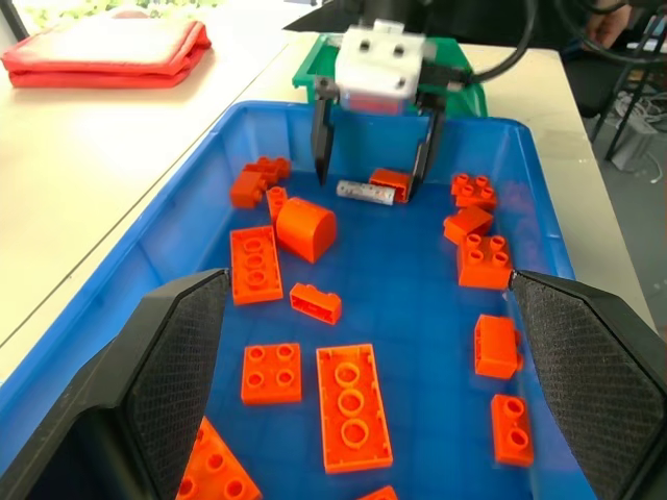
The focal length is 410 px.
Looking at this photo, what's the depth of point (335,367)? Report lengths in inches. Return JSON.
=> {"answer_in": 8}
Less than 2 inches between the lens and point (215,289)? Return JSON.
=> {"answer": false}
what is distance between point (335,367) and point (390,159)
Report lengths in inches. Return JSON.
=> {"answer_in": 7}
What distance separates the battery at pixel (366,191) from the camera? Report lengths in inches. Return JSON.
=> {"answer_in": 12}
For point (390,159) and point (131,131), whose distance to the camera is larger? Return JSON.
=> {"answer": "point (131,131)"}
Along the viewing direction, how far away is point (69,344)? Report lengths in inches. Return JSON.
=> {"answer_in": 7}
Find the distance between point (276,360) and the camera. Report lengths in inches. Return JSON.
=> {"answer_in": 8}
